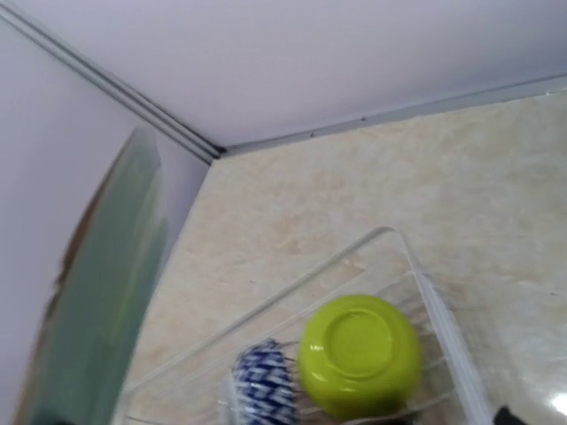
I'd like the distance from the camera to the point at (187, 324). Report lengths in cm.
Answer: Around 71 cm.
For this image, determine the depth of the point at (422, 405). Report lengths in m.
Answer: The depth is 0.38 m.
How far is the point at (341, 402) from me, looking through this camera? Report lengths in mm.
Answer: Depth: 341 mm.
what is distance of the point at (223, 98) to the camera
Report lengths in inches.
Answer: Approximately 30 in.
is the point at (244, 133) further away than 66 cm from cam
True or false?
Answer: true
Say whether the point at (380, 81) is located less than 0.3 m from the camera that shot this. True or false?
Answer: false
